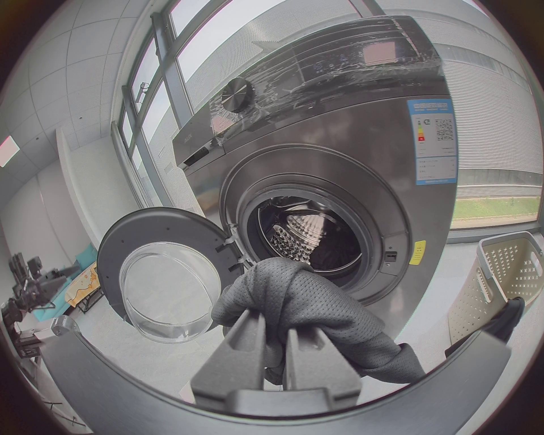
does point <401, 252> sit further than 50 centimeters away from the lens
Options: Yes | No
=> No
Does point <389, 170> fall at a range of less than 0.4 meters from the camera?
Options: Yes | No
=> Yes
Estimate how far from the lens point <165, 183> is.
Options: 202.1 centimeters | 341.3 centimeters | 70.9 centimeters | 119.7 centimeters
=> 202.1 centimeters
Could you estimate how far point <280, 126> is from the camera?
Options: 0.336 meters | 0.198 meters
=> 0.198 meters
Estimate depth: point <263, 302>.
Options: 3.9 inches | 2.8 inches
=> 2.8 inches
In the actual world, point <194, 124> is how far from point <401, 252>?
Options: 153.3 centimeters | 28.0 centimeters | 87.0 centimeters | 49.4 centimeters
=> 49.4 centimeters
